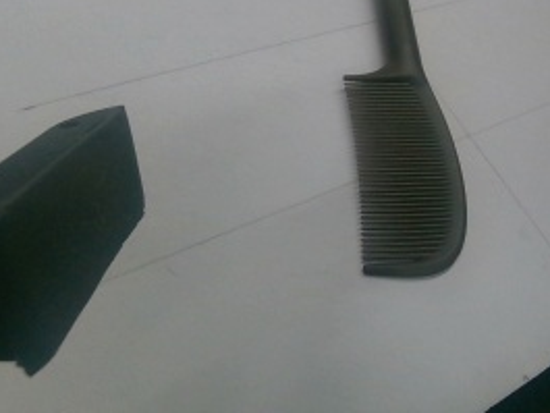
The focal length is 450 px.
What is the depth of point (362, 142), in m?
0.23
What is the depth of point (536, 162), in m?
0.24
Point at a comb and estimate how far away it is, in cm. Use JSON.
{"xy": [414, 196], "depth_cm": 21.4}
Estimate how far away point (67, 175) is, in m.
0.07
